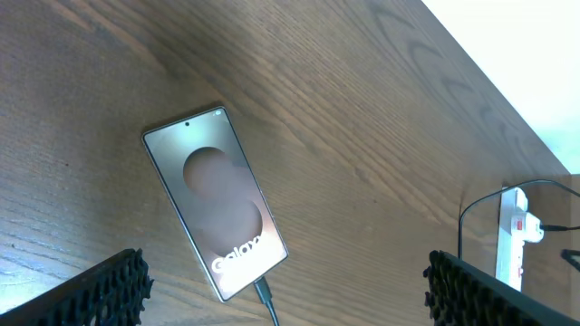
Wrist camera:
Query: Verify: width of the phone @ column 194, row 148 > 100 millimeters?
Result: No.
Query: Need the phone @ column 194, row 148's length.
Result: About 162 millimeters.
